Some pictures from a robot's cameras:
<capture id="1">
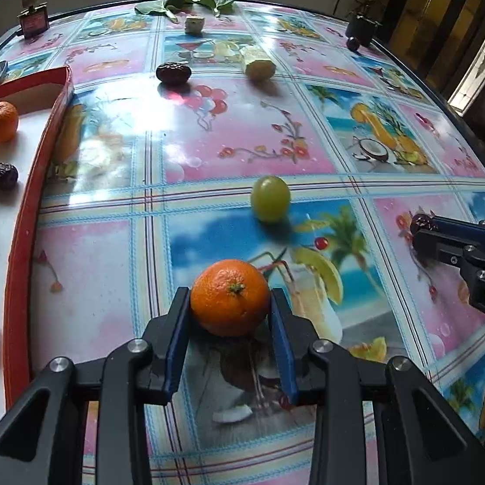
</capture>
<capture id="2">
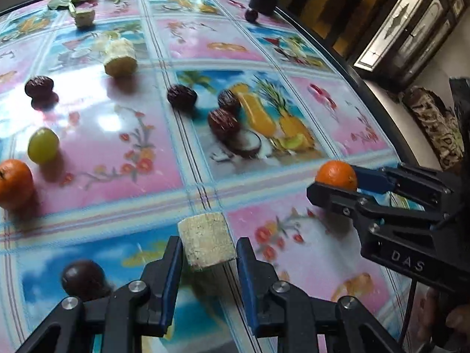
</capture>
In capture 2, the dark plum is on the left.
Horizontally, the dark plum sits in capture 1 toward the right.
